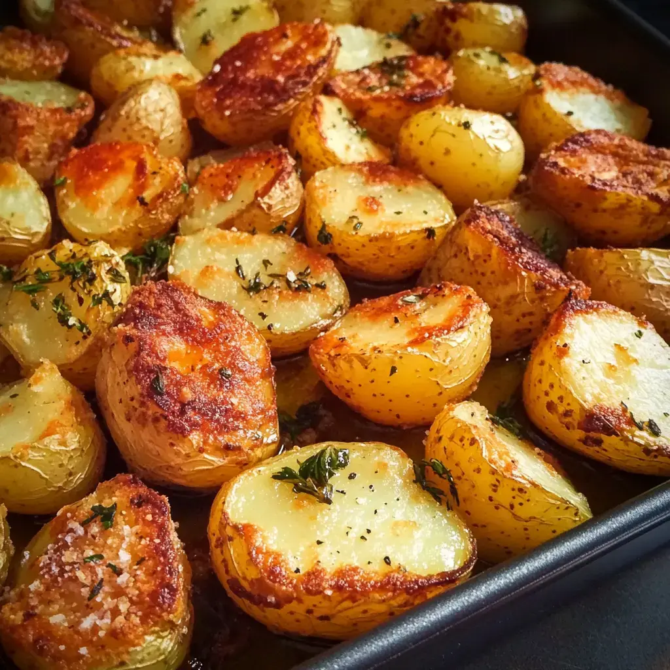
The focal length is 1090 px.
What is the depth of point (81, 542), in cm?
23.0
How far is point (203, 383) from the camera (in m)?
0.249
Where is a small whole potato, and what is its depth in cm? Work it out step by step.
Position in the image: (463, 152)
Edge pixels: (400, 132), (521, 172)
Span in pixels = √((521 - 400)² + (172 - 132)²) = 127 px
Physical span ≈ 3.6 cm
Distance from the camera = focal length × physical span / span in pixels = 1090 × 3.6 / 127 = 30.9 cm
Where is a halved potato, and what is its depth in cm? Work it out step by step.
Position in the image: (334, 540)
Edge pixels: (210, 545), (471, 538)
Span in pixels = √((471 - 210)² + (545 - 538)²) = 261 px
Physical span ≈ 5.6 cm
Distance from the camera = focal length × physical span / span in pixels = 1090 × 5.6 / 261 = 23.4 cm
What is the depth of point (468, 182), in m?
0.311
